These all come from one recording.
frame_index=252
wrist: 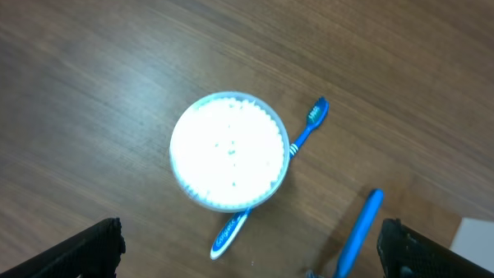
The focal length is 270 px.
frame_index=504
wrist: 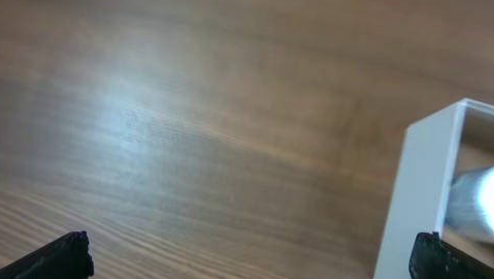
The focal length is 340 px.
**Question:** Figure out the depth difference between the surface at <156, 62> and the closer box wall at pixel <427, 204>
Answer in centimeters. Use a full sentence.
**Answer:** With the box wall at pixel <427, 204> set to zero depth, the surface at <156, 62> sits at 11.2 centimetres.

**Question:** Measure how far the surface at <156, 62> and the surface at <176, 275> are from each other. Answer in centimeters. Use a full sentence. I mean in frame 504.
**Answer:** From the surface at <156, 62> to the surface at <176, 275> it is 24.6 centimetres.

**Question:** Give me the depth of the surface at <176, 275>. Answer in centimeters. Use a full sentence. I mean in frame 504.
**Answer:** The photo places the surface at <176, 275> at a depth of 36.0 centimetres.

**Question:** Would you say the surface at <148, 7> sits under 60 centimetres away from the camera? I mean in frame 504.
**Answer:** yes

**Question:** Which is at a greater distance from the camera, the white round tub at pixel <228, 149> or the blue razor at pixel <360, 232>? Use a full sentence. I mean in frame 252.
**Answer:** Between the white round tub at pixel <228, 149> and the blue razor at pixel <360, 232>, the greater distance from the camera belongs to the blue razor.

